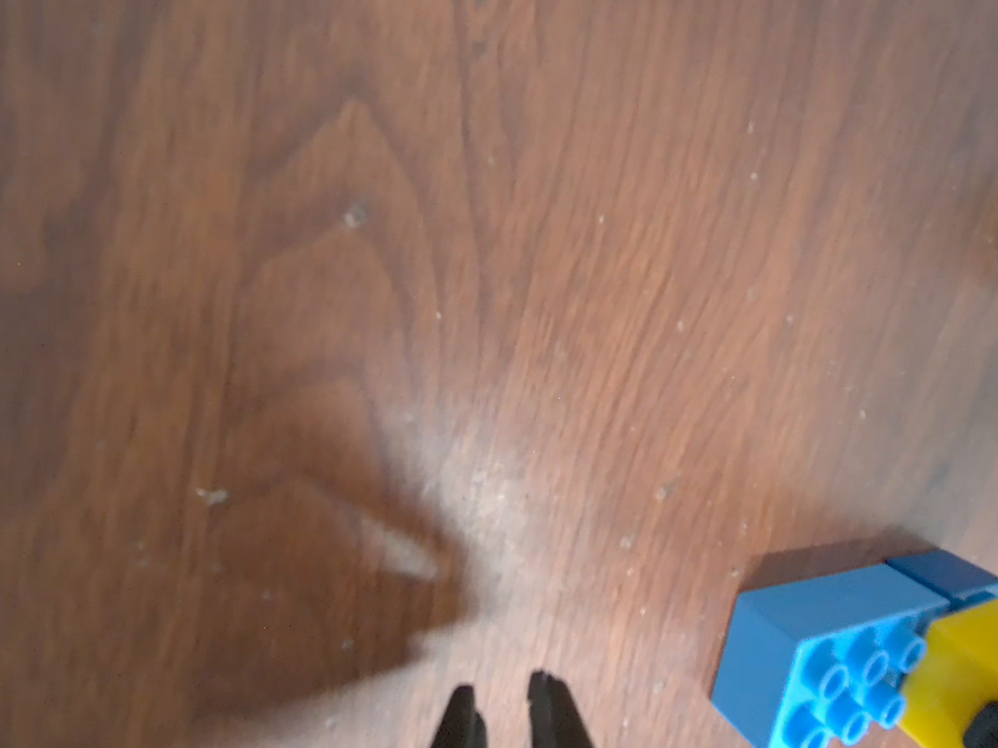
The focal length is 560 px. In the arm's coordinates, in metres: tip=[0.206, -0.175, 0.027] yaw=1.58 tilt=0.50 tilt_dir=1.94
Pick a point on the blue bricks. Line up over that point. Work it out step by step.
Blue bricks: pixel (820, 647)
Spot straight below the gripper: (518, 689)
Offset right in the picture ~ 0.079 m
Offset up in the picture ~ -0.022 m (measured in the arm's xy plane; from this camera angle, the point appears above the landing spot)
Picture right, in the arm's axes = (cos(yaw), sin(yaw)) = (cos(1.58), sin(1.58)) = (-0.009, 1.000)
Picture up, in the arm's axes = (-sin(yaw), cos(yaw)) = (-1.000, -0.009)
Move = offset right * picture right + offset up * picture up = 0.079 * (-0.009, 1.000) + (-0.022) * (-1.000, -0.009) = (0.021, 0.079) m
New position = tip + move = (0.206, -0.175) + (0.021, 0.079) = (0.227, -0.096) m
Distance to move = sqrt(0.021**2 + 0.079**2) = 0.082 m
Lined up to begin with (within 0.02 m)? 0.082 >= 0.02, so no
